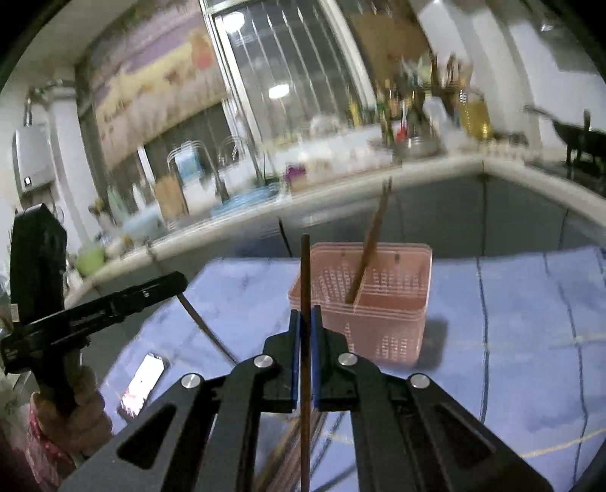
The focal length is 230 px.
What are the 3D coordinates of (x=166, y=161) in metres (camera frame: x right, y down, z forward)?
(-0.865, -0.610, 1.167)

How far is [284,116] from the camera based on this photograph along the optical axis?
47.06 inches

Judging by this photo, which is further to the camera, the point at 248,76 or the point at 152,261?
the point at 248,76

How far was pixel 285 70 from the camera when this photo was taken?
1064 millimetres

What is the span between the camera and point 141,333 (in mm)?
455

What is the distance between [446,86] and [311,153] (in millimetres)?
790

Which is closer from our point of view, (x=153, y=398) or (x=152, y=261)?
(x=153, y=398)

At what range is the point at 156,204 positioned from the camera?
122.7 cm

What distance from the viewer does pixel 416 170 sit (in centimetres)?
63.4

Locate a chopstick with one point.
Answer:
[305,288]

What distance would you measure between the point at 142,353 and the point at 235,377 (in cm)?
50.0

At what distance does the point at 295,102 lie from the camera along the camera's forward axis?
1.16m

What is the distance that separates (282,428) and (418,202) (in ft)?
2.31

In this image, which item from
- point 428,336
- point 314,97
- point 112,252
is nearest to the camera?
point 428,336

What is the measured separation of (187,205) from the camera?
1203 millimetres

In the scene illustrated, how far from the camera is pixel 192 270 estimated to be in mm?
802

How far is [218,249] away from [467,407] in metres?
0.78

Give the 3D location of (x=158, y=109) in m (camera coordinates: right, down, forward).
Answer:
(-0.890, -0.910, 0.987)
